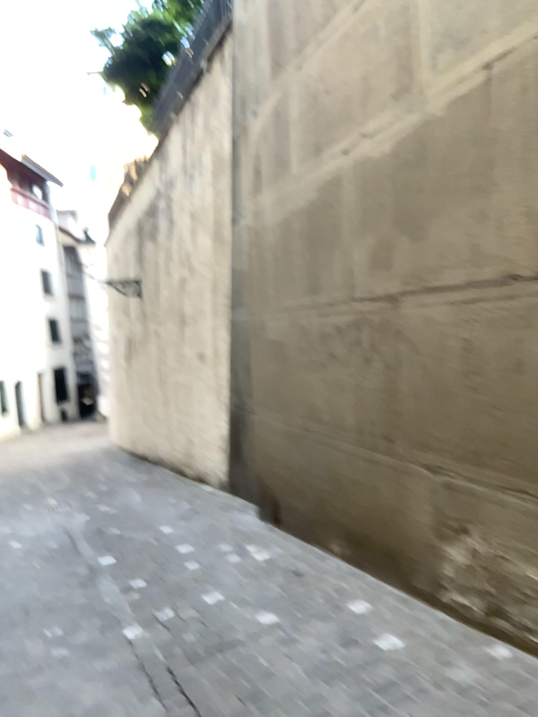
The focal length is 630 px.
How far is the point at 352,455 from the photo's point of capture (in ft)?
14.0

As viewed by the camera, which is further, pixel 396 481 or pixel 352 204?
pixel 352 204

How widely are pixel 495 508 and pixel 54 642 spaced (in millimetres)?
2512

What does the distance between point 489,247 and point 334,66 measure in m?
2.05

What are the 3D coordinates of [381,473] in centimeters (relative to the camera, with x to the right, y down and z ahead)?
(70, 71, 390)

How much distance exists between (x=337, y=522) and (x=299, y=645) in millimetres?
1553

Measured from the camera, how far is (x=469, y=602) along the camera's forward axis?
3.11 meters

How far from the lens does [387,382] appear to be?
12.3 feet

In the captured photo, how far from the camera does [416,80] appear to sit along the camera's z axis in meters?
3.23

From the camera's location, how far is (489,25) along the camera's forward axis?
8.79ft

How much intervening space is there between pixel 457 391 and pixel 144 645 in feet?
7.00

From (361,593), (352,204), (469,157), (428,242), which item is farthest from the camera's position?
(352,204)

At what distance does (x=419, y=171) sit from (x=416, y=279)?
22.1 inches

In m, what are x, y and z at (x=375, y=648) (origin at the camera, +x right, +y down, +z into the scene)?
(0.50, 1.35, 2.91)

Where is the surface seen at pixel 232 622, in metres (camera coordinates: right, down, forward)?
(-0.20, 1.48, 3.51)

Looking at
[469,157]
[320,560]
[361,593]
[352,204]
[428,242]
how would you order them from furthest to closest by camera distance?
[320,560]
[352,204]
[361,593]
[428,242]
[469,157]

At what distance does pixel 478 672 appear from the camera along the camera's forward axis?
8.46 ft

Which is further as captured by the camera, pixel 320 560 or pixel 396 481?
pixel 320 560

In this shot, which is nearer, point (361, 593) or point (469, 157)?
point (469, 157)

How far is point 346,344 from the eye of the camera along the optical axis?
4.24m

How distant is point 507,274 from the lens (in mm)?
2691

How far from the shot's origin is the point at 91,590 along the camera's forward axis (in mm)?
4480

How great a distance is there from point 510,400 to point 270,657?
1.65 m
